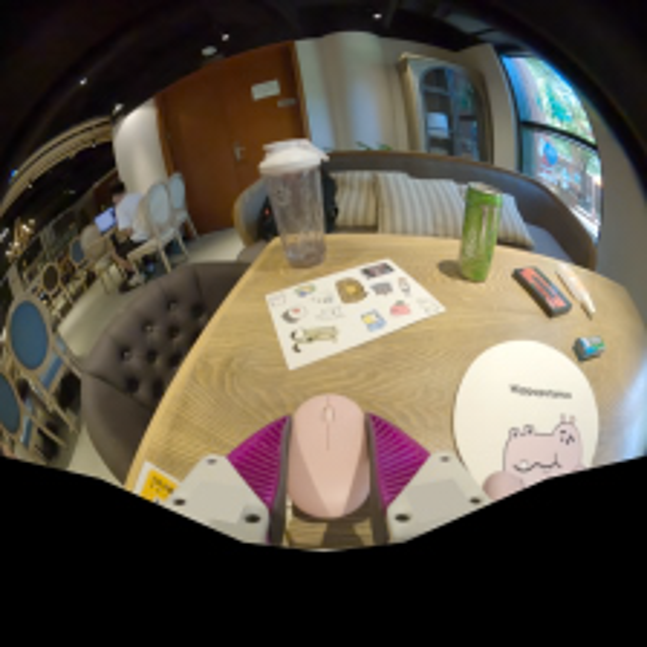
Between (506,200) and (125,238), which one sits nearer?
(506,200)

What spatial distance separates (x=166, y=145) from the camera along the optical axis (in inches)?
86.55

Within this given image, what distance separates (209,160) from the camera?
249.2 centimetres

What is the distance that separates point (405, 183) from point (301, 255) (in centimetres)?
96.5

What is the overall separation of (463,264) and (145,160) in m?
3.845

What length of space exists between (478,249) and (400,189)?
0.900 metres

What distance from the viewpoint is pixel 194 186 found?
8.950ft

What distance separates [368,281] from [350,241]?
0.155 metres

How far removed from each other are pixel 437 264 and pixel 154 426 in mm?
485

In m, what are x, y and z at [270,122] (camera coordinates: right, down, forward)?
(-0.629, -2.334, 2.190)

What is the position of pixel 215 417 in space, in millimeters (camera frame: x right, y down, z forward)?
(-116, 100, 238)

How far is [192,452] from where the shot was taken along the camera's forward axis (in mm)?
208

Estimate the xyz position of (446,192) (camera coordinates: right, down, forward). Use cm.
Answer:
(60.2, -64.5, 101.6)

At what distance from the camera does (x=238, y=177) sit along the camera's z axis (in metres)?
2.667

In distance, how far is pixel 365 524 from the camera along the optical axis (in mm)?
148

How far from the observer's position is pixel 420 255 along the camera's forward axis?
1.388ft

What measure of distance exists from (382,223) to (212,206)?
2.862 metres

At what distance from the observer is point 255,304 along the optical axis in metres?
0.376

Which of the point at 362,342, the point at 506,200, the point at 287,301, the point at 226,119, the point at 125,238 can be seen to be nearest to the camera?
the point at 362,342

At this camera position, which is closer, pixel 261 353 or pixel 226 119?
pixel 261 353

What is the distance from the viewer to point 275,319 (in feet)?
1.124

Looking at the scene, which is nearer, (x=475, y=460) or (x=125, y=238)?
(x=475, y=460)

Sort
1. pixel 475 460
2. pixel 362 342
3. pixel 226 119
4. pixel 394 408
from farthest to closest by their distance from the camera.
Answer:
pixel 226 119, pixel 362 342, pixel 394 408, pixel 475 460
